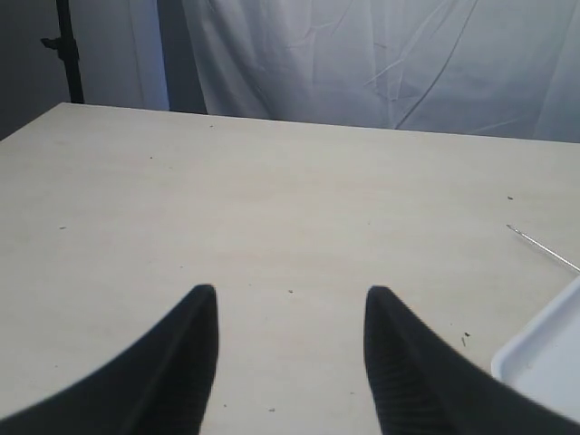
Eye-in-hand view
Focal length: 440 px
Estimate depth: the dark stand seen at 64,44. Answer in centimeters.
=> Around 72.2 centimeters.
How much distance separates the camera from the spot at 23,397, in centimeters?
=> Around 27.9 centimeters.
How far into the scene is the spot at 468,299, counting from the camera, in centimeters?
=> Around 36.5 centimeters.
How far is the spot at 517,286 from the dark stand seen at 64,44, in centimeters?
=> Around 72.3 centimeters.
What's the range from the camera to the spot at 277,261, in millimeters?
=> Around 395 millimeters.
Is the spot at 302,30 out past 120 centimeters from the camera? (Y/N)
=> N.
